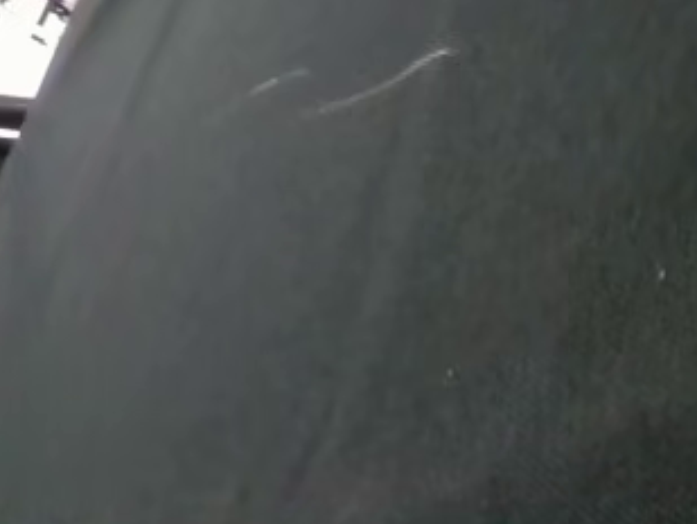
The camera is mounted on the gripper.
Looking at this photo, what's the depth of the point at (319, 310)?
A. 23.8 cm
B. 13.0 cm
A
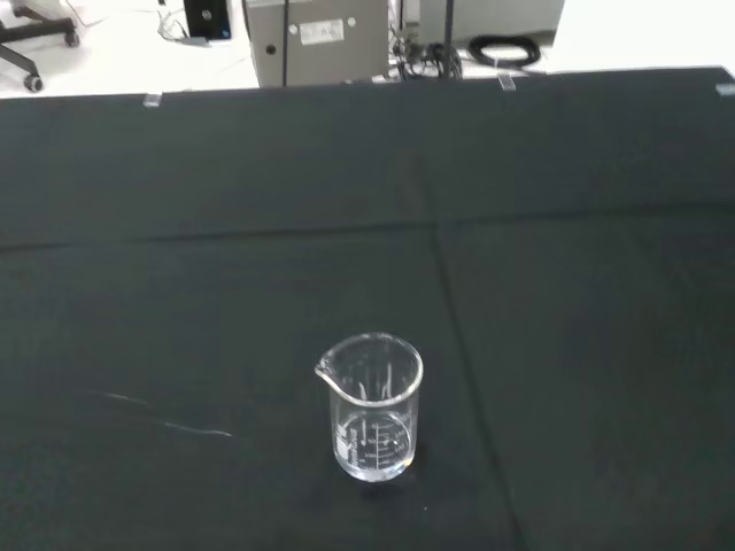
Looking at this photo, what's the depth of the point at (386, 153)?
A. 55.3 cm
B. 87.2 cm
B
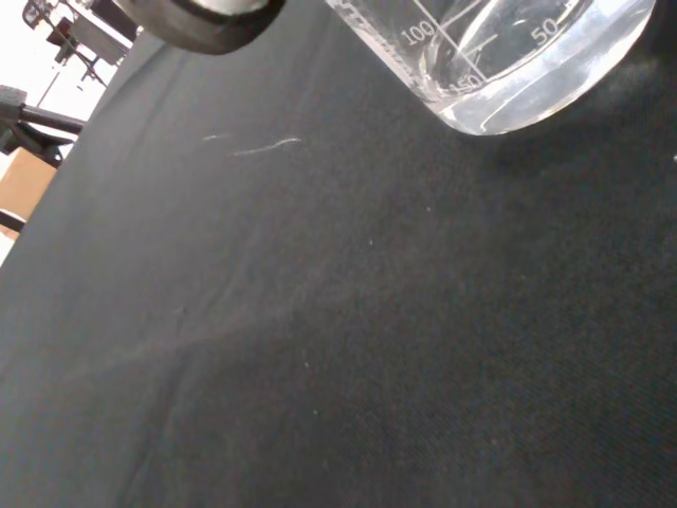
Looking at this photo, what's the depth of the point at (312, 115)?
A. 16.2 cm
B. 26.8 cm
B
